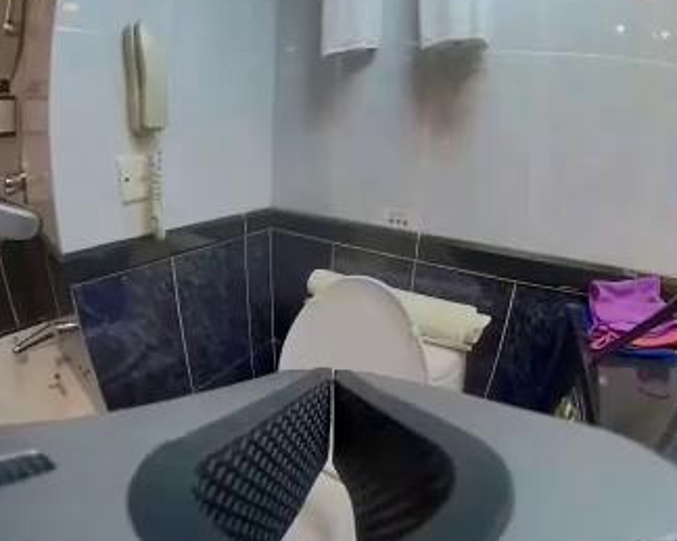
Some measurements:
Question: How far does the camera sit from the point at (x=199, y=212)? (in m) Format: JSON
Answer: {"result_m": 0.719}

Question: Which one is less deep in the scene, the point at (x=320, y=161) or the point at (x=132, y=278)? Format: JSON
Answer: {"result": "point at (x=132, y=278)"}

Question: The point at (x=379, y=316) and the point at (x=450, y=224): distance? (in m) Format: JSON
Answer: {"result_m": 0.260}

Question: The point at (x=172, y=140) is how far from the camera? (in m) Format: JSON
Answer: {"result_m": 0.600}

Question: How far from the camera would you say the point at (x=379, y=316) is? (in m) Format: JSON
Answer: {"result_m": 0.618}

